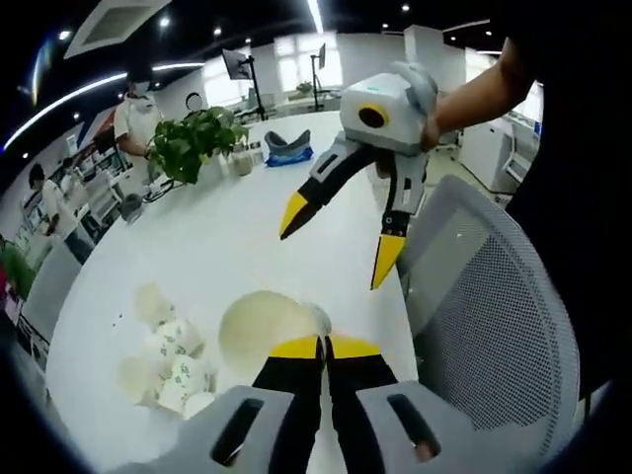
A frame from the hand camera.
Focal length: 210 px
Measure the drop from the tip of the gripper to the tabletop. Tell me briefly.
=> The fingertips are 16.5 centimeters off the tabletop.
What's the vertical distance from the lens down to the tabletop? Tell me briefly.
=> The lens's height over the tabletop is 28.5 centimeters.
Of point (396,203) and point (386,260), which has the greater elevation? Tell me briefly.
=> The one that's higher is point (396,203).
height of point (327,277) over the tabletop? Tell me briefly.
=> Point (327,277) is 0.0 centimeters above the tabletop.
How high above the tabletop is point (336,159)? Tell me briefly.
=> Measured up from the tabletop, point (336,159) is at 20.4 centimeters.
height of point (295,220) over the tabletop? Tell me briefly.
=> Measured up from the tabletop, point (295,220) is at 15.7 centimeters.
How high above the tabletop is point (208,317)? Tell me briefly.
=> Measured up from the tabletop, point (208,317) is at 0.0 centimeters.
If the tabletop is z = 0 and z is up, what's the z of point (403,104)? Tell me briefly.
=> Point (403,104) is 26.6 centimeters above the tabletop.
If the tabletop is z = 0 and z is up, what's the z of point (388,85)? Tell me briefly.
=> Point (388,85) is 28.1 centimeters above the tabletop.
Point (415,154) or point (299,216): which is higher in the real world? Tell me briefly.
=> The one that's higher is point (415,154).
